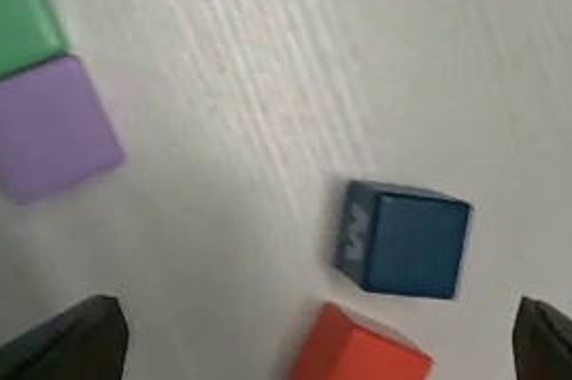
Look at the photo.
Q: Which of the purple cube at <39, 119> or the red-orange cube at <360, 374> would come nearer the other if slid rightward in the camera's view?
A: the purple cube
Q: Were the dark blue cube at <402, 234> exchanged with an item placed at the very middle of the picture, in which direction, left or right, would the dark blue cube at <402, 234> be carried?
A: left
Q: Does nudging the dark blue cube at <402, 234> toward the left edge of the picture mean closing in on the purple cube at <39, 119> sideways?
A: yes
